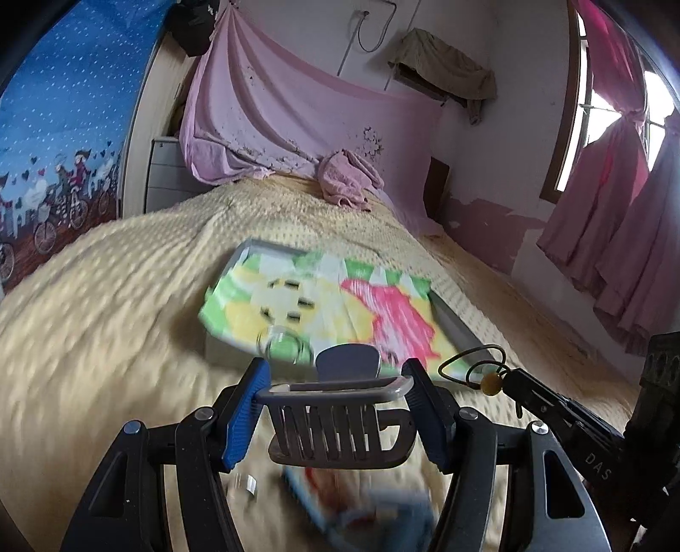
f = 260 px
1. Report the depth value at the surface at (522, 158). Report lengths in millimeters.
1072 millimeters
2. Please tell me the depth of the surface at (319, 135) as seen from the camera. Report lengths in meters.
1.382 meters
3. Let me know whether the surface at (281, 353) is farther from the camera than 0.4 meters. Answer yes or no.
no
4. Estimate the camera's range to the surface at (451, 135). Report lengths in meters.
1.575 meters
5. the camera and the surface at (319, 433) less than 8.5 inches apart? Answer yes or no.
yes
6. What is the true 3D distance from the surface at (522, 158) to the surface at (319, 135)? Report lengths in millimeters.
1237 millimeters
